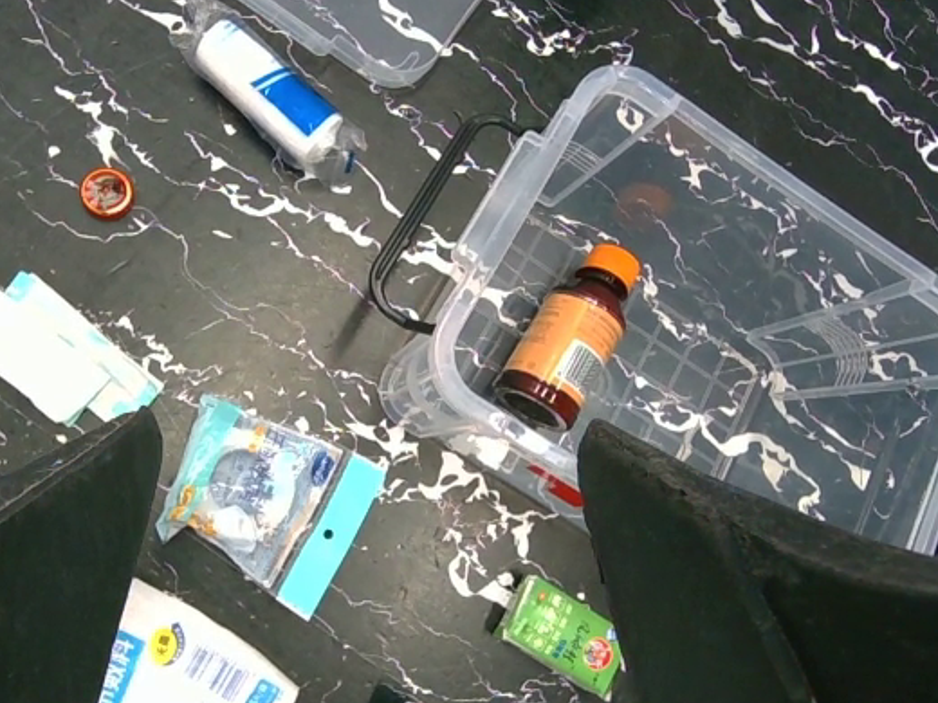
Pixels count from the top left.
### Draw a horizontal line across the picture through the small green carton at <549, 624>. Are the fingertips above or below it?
above

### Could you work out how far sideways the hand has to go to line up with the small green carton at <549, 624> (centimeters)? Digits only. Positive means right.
8.8

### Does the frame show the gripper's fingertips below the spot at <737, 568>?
no

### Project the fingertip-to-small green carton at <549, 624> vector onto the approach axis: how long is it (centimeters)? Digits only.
3.8

